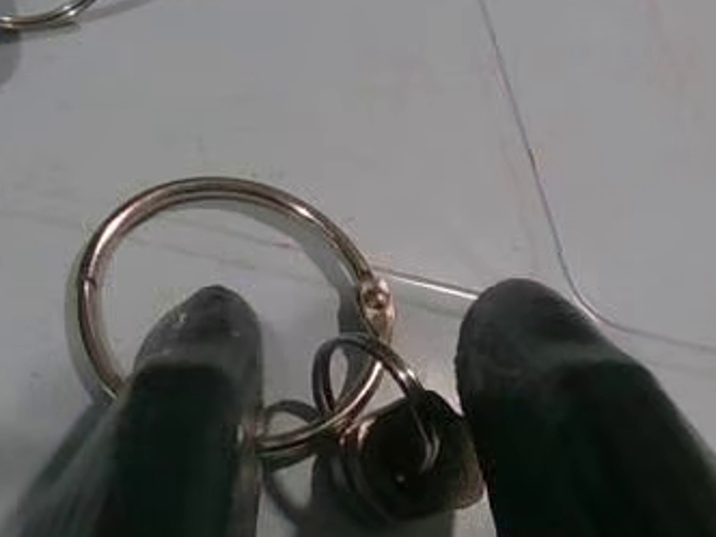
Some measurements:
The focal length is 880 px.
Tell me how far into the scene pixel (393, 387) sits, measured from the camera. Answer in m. 0.125
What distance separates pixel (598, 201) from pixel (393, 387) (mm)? 54
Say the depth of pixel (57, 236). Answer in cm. 11.1
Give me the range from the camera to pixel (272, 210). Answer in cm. 13.6
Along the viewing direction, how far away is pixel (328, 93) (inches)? 5.6
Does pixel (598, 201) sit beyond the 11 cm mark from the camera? yes
